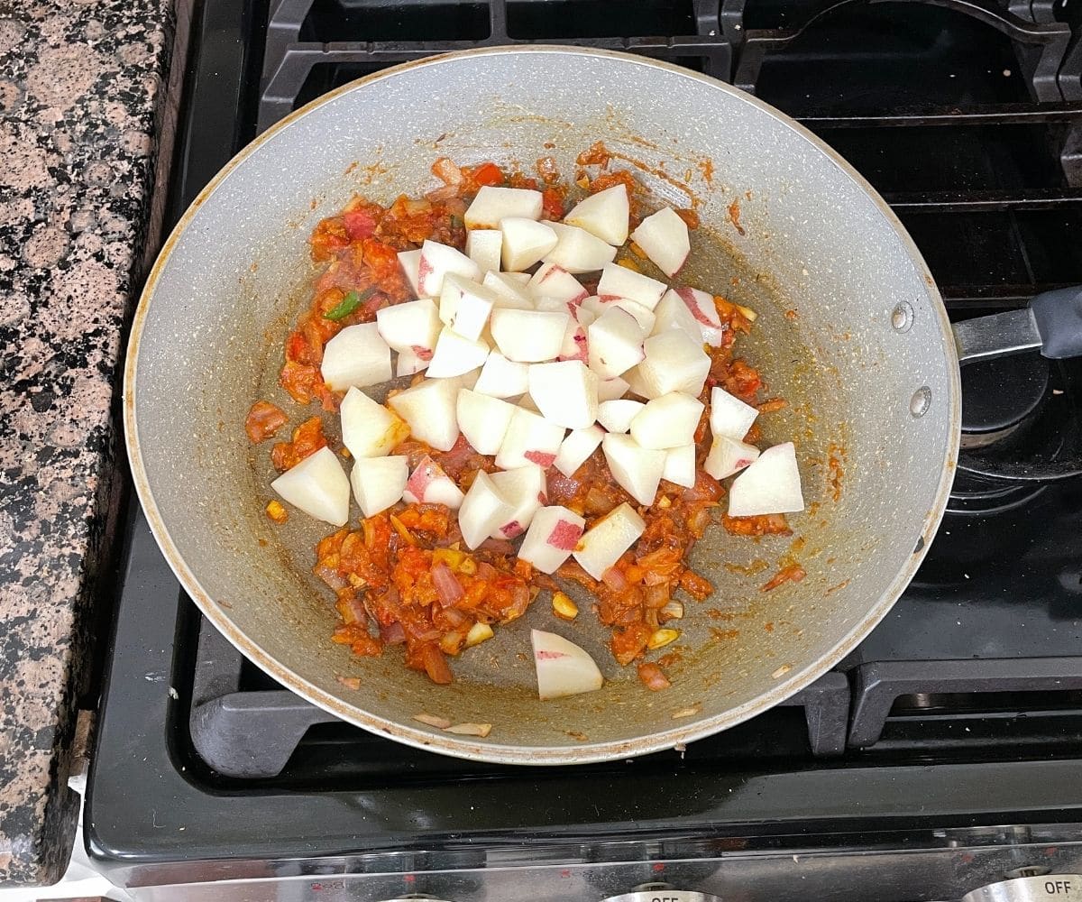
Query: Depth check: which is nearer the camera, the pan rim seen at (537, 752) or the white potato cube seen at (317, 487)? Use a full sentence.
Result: Between the pan rim seen at (537, 752) and the white potato cube seen at (317, 487), the one closer to the camera is the pan rim.
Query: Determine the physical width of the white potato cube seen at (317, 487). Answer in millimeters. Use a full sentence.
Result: A grasp on the white potato cube seen at (317, 487) requires a jaw opening of about 28 mm.
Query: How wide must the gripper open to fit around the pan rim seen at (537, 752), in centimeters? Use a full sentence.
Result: The width across the pan rim seen at (537, 752) works out to 28.2 cm.
